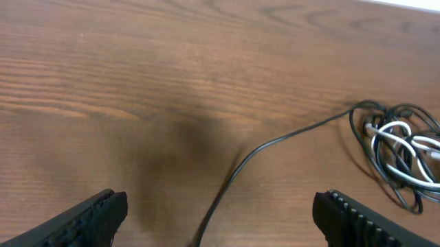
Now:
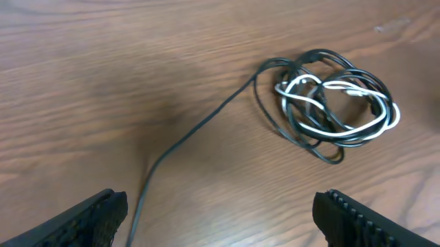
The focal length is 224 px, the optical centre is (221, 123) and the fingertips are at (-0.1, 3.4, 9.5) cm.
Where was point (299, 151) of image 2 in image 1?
[376, 190]
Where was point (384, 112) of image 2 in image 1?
out of view
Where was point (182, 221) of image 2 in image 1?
[260, 210]
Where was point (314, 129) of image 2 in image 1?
[400, 172]
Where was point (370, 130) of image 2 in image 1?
out of view
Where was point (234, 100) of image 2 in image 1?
[324, 124]
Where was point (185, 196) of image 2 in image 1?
[268, 189]
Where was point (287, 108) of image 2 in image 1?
[376, 147]
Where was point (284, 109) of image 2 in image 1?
[372, 146]
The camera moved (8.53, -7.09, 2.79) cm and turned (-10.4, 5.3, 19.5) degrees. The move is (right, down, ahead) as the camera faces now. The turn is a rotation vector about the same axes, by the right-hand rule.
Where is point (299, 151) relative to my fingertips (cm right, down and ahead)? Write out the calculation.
In image 1: (376, 190)
Lens distortion: small
With the camera's turn undone = (376, 190) rotated by (10.4, -5.3, -19.5) degrees = (351, 98)
Shift in y = 98 - 151 = -53 px
Pixels from centre = 98 - 123 = -25 px
Depth = (focal length * move down - pixels from centre * move ahead) / shift = (224 * (-7.09) - (-25) * 2.79) / (-53) = (-1588.16 - (-69.75)) / (-53) = -1518.41 / (-53) = 28.6 cm
Right of the camera = (x - centre x) * depth / focal length = (299 - 221) * 28.6 / 224 = 10.0 cm
Down from the camera = (y - centre y) * depth / focal length = (151 - 123) * 28.6 / 224 = 3.6 cm
From the fingertips = (right, down, depth) - fingertips = (10.0, 3.6, 28.6) - (-0.1, 3.4, 9.5) = (10.1, 0.2, 19.1) cm
If I closed now, would that point be between the fingertips? no
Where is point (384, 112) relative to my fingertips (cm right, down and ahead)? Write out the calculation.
In image 1: out of view, so can't triangulate
Estimated depth: about 25.9 cm
Right of the camera: about 19.1 cm
Down from the camera: about -1.3 cm
From the fingertips = (right, down, depth) - fingertips = (19.1, -1.3, 25.9) - (-0.1, 3.4, 9.5) = (19.2, -4.7, 16.4) cm
If I closed now, would that point be between the fingertips? no
